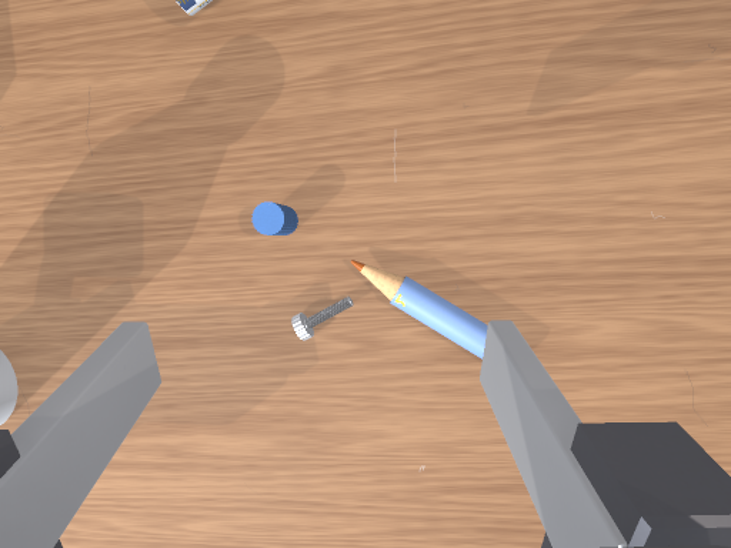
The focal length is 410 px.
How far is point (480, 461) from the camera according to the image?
22.1 cm

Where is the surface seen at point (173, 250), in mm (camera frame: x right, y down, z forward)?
(-108, -13, 229)

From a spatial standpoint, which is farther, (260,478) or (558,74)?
(260,478)

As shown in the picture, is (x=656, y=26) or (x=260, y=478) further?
(x=260, y=478)

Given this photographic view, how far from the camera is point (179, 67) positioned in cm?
21.9

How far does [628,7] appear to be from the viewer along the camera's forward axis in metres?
0.193

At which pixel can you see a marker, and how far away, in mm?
(429, 308), 200 mm

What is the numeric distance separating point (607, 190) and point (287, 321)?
17.9cm

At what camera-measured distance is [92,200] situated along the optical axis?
0.761 ft

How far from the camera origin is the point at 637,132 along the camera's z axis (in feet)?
0.649

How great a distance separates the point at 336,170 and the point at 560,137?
0.374ft

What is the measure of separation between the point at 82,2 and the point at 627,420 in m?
0.368

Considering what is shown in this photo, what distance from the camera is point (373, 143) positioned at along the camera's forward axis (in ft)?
0.695

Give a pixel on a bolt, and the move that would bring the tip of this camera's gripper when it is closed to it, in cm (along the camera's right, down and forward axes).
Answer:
(317, 318), offset (-1.3, 0.2, 10.1)

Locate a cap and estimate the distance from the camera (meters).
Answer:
(274,219), 0.196 meters

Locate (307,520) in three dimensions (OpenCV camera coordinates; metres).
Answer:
(-0.034, 0.143, 0.236)

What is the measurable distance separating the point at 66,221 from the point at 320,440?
0.633 ft

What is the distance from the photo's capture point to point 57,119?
230 millimetres

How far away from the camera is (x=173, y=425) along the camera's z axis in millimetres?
239
